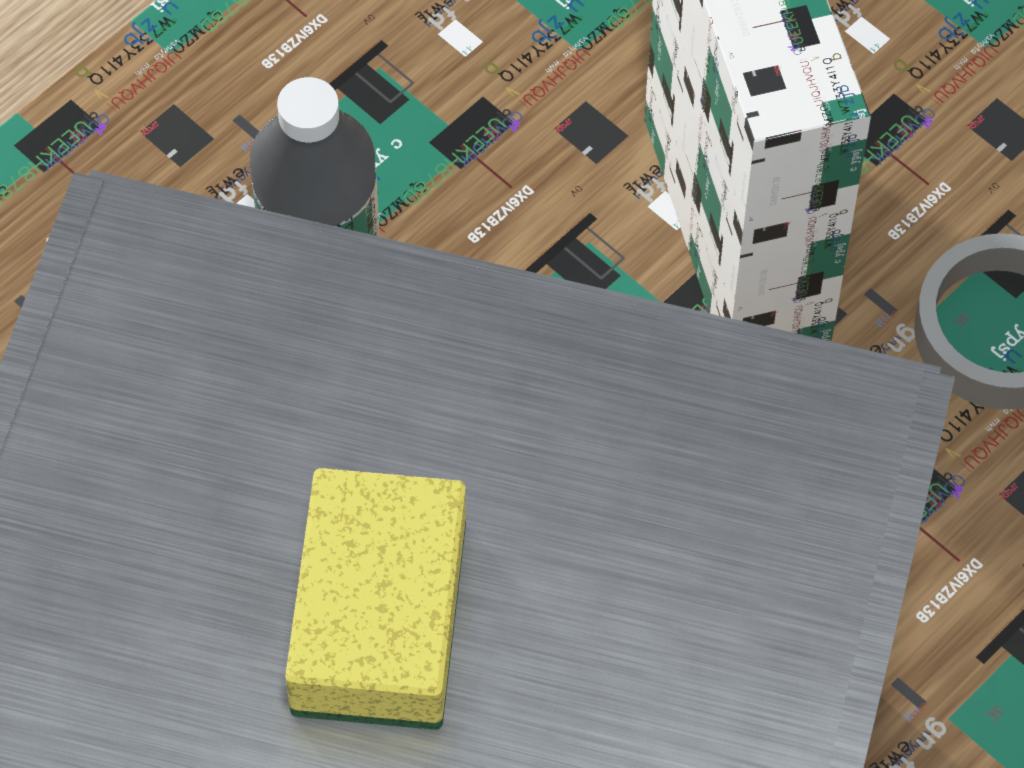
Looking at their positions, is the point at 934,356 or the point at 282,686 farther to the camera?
the point at 934,356

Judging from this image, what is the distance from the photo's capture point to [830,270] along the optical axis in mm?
1799

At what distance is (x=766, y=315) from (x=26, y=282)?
397 millimetres

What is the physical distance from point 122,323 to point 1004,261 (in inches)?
22.91

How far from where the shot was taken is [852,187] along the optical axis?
1730 mm

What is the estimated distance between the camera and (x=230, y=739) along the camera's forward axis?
1.397 metres

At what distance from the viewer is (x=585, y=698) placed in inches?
55.38

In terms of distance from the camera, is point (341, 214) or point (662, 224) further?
point (662, 224)

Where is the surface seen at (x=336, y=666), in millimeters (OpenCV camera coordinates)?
(-69, 110, 1373)

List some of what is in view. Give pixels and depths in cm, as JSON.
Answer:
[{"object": "box", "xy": [759, 152], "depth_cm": 167.7}]

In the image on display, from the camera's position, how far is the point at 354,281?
1499mm

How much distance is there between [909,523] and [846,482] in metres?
0.031

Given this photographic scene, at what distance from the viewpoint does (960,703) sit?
1.767 metres

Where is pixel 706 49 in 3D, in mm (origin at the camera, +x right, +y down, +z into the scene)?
(96, -164, 1726)

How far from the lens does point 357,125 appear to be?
5.846ft

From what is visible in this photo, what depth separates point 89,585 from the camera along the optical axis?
4.690 feet

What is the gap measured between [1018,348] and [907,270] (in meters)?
0.074

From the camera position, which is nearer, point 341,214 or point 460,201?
point 341,214
